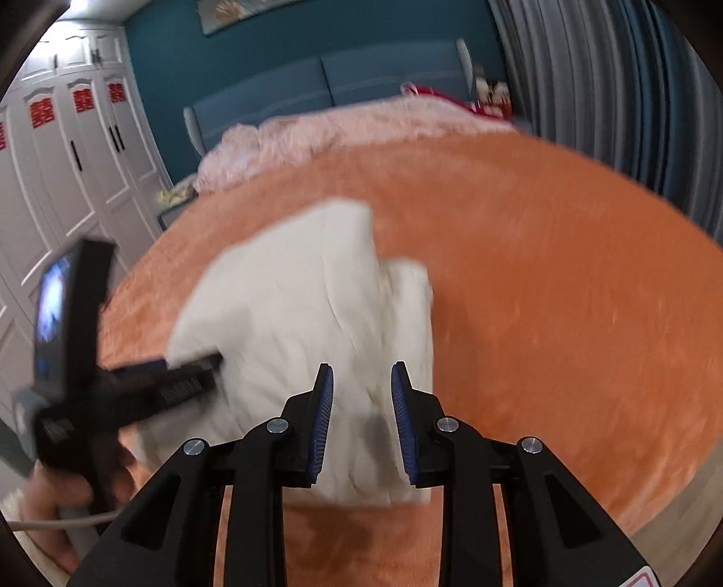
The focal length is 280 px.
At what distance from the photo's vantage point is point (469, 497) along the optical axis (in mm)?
52

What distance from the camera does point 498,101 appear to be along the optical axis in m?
1.420

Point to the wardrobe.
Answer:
(91, 180)

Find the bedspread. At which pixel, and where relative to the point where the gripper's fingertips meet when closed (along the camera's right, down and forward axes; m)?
(564,293), offset (0.241, -0.047, 0.145)

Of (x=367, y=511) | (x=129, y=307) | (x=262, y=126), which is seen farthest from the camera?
(x=262, y=126)

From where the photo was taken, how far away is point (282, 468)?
2.66 inches

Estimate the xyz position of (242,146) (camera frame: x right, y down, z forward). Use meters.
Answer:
(-0.625, -0.807, 1.193)

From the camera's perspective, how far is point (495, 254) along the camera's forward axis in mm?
357

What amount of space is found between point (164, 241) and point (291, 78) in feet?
4.164

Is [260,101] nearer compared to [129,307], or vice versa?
[129,307]

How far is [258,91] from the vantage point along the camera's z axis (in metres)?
1.290

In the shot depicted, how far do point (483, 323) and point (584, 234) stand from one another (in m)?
0.292

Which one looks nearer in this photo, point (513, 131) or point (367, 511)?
point (367, 511)

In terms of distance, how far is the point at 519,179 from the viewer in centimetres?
55.9

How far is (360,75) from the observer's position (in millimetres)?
1288

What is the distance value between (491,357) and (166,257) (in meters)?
0.881

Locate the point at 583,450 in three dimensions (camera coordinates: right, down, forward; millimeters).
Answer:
(176, 118, 148)

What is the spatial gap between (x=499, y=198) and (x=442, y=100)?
1.071 meters

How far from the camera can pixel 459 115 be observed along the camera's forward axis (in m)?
1.111
